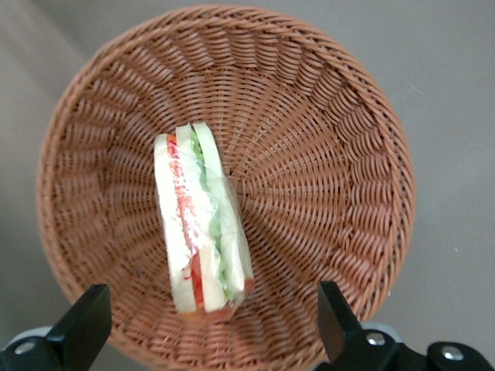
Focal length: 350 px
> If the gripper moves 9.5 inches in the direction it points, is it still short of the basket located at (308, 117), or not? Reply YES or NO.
NO
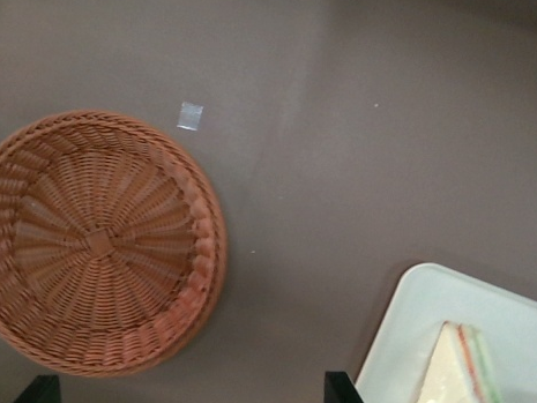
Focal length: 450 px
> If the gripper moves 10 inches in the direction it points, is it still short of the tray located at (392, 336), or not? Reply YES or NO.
YES
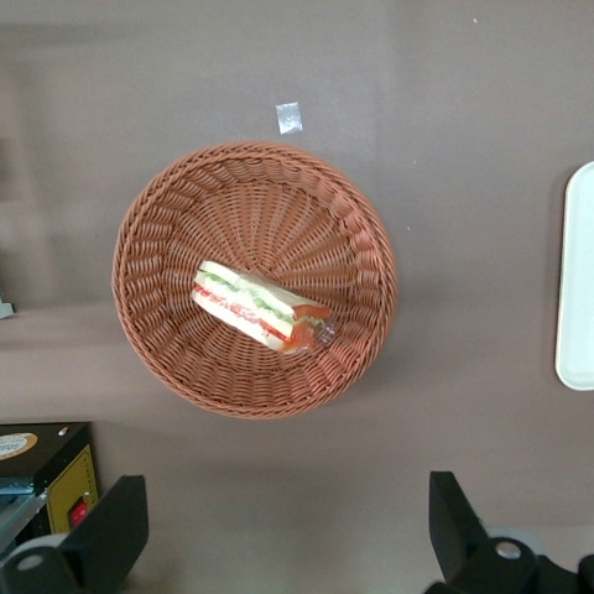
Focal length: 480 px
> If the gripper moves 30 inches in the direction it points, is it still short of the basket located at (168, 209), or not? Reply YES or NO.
NO
